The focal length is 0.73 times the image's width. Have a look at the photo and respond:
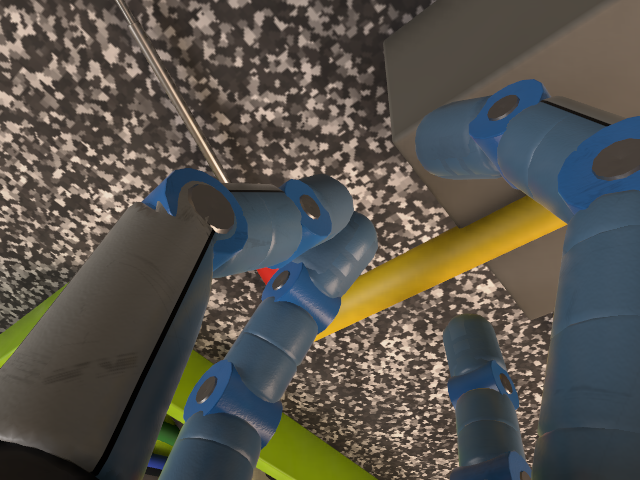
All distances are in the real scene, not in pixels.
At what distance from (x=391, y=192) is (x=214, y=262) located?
0.20 meters

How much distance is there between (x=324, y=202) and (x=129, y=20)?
0.16 m

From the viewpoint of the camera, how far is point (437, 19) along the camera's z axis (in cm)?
19.0

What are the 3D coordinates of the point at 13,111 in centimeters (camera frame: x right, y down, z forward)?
(-16.7, -7.0, 25.9)

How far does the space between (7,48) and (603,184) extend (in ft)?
0.90

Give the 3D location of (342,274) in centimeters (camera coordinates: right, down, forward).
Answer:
(0.6, 0.9, 12.9)

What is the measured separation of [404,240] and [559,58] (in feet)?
0.58

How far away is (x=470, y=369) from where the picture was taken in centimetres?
15.3

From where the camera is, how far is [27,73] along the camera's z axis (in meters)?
0.24

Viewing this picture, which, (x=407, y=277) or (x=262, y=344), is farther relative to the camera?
(x=407, y=277)

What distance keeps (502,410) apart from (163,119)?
21.4cm

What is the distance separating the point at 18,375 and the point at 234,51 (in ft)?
0.69

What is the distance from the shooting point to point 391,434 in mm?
441

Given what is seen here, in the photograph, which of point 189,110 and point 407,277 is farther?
point 189,110

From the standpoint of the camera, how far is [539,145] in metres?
0.08

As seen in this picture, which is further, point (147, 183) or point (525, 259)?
point (147, 183)

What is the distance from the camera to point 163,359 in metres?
0.06

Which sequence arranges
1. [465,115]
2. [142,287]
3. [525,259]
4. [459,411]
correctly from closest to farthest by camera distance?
[142,287], [465,115], [459,411], [525,259]

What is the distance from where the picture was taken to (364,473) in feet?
1.57

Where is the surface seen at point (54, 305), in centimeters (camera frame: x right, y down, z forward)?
(-3.3, 0.8, 5.9)

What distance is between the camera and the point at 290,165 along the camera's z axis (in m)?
0.27

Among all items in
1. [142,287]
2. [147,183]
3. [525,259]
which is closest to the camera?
[142,287]

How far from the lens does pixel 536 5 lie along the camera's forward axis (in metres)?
0.14
